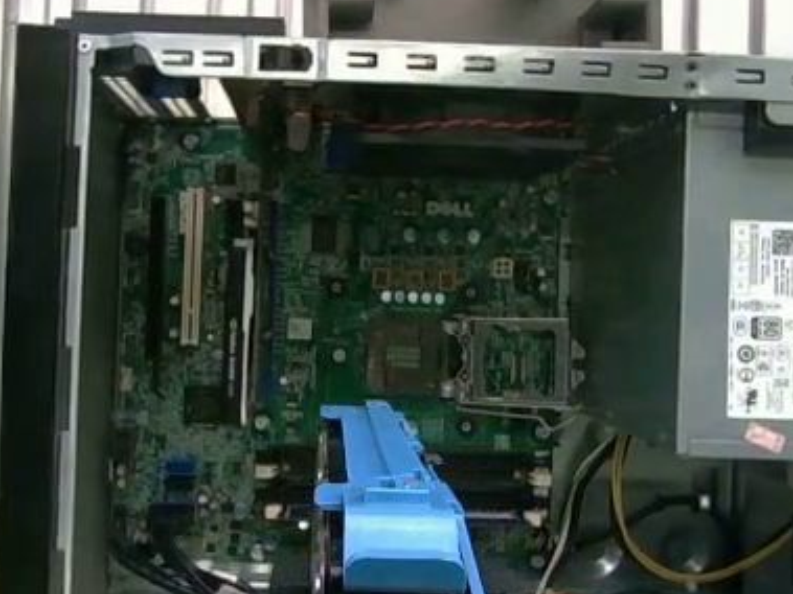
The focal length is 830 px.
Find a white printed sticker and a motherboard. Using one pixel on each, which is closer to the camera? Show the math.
White printed sticker: pixel (781, 262), depth ≈ 32.5 cm
Motherboard: pixel (291, 287), depth ≈ 46.3 cm
Depths: 32.5 < 46.3
Closer to the camera: white printed sticker
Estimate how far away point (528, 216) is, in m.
0.465
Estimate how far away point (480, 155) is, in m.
0.359
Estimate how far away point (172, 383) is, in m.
0.460
